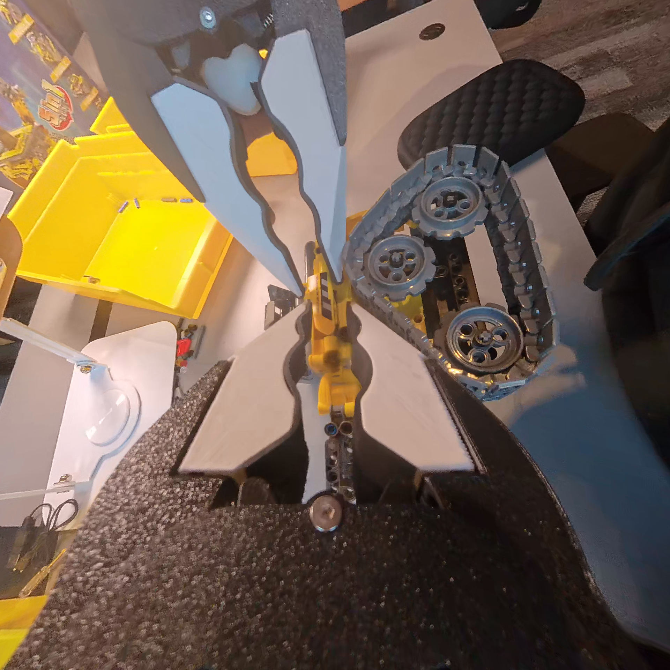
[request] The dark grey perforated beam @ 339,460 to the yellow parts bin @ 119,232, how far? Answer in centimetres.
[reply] 53.6 centimeters
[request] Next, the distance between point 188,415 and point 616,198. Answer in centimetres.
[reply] 37.1 centimeters
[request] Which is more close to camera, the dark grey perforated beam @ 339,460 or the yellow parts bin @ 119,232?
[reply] the dark grey perforated beam
